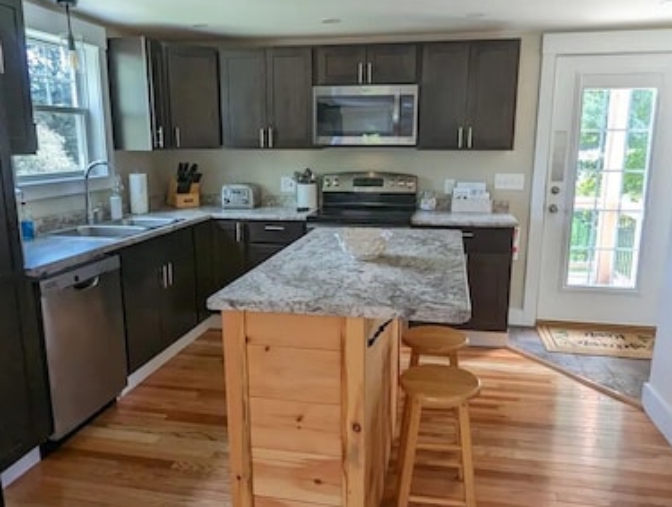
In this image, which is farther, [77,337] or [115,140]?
[115,140]

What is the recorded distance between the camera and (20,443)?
2.39 metres

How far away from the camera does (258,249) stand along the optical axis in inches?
164

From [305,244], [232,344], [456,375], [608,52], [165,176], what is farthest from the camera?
[165,176]

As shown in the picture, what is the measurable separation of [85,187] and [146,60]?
105 cm

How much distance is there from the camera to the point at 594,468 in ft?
8.19

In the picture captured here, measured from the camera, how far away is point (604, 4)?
3.25 meters

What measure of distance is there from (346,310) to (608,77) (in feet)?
11.6

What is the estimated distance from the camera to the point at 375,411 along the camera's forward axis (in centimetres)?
190

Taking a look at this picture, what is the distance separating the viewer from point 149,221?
386 cm

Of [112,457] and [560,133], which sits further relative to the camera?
[560,133]

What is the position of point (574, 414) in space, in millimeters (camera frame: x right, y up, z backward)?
(1301, -882, -2988)

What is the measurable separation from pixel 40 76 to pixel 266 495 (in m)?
2.93

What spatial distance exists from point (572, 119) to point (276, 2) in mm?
2354

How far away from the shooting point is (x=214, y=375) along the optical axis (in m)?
3.53

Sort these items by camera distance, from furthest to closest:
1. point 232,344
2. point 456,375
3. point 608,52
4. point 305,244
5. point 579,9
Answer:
point 608,52 > point 579,9 > point 305,244 > point 456,375 > point 232,344

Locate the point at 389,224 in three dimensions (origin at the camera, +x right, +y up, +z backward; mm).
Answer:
(389, 205, -3983)

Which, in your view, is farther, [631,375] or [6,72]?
[631,375]

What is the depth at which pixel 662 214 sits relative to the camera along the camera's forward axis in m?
4.13

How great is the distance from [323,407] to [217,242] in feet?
9.05

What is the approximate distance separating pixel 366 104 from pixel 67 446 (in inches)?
117

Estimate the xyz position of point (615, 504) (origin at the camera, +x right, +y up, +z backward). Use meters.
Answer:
(1.15, -1.04, -2.25)

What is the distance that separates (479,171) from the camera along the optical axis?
4.38 metres
